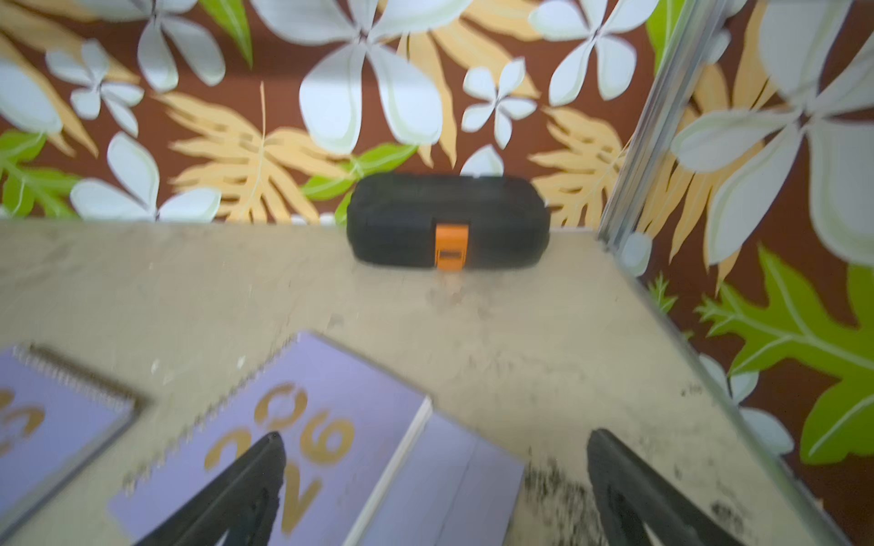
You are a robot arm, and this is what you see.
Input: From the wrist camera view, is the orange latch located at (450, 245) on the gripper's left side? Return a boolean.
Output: false
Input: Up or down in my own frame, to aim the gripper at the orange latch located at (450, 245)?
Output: down
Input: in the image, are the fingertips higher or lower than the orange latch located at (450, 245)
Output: lower
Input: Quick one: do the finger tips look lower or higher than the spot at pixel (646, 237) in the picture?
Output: lower
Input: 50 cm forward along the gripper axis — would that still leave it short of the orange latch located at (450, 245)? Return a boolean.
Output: false
